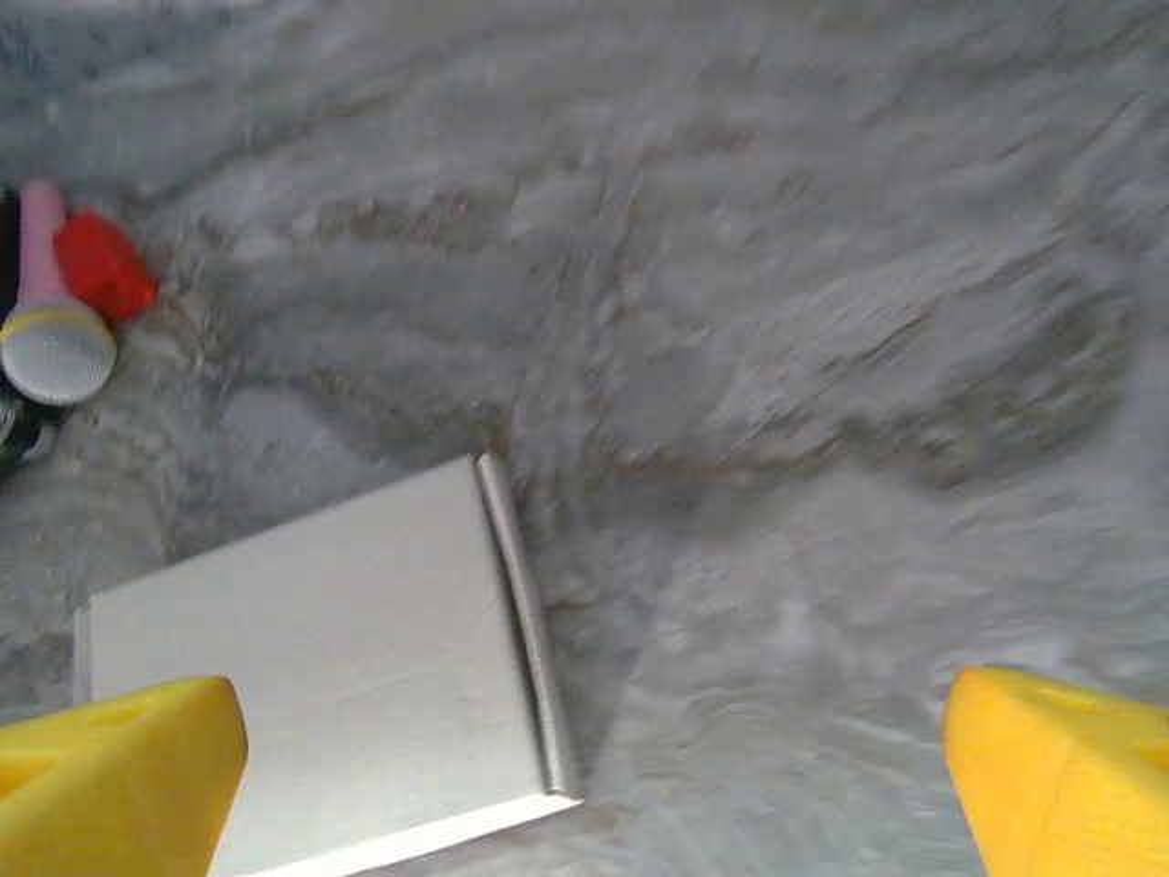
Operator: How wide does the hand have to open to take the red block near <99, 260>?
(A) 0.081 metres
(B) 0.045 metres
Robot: B
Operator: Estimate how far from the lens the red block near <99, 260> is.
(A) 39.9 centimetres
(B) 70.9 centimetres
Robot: A
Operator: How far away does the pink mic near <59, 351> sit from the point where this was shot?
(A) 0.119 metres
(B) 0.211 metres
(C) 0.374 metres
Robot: C
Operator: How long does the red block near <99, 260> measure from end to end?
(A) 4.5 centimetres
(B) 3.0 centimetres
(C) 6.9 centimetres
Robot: C
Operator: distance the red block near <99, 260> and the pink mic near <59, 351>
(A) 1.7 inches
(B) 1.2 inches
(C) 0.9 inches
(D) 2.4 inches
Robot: D
